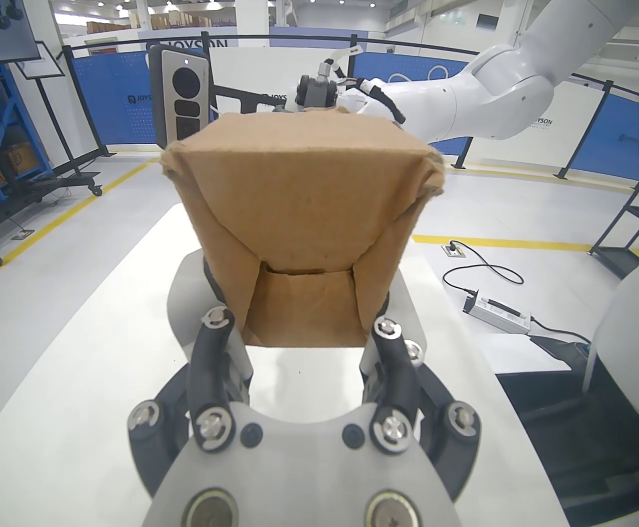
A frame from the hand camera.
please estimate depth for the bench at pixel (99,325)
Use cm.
32.4 cm
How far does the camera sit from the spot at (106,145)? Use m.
2.836 m
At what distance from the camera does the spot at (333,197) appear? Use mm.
68 mm
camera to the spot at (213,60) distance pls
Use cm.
227.9 cm
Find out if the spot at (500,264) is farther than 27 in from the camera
yep
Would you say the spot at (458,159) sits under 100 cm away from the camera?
nope
